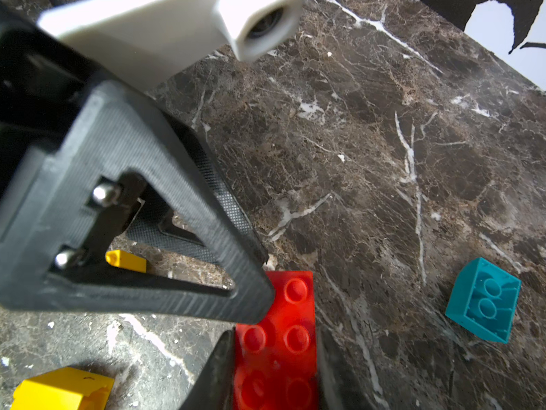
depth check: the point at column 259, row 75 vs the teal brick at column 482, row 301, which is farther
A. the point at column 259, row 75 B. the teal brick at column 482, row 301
A. the point at column 259, row 75
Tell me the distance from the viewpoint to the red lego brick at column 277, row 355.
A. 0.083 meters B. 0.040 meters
A. 0.083 meters
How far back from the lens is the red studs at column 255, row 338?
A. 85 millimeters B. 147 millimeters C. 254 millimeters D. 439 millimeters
A. 85 millimeters
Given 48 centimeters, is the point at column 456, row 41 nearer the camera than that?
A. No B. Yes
B. Yes
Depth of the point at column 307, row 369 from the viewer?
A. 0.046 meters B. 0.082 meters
B. 0.082 meters
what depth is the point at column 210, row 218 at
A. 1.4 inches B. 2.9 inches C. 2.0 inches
B. 2.9 inches
